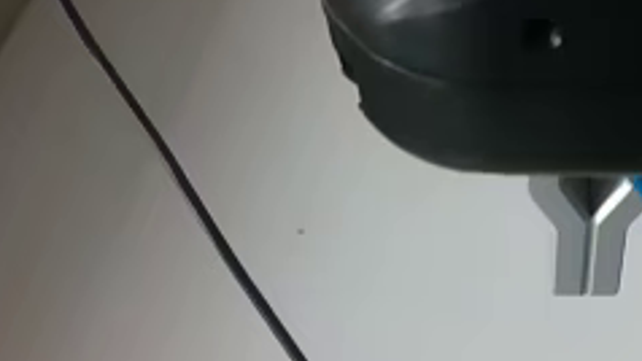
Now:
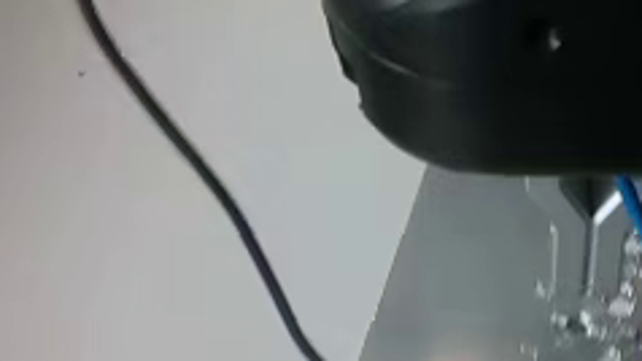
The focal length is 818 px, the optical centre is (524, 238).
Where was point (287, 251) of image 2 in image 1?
out of view
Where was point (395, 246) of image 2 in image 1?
out of view
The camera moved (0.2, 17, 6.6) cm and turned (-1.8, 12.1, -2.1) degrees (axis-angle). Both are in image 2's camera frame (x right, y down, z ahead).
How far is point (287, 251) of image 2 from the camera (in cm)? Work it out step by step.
Match in image 1: out of view, so can't triangulate
Depth ~ 27.0 cm
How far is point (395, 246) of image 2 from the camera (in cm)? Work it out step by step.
Match in image 1: out of view, so can't triangulate
Depth ~ 26.3 cm
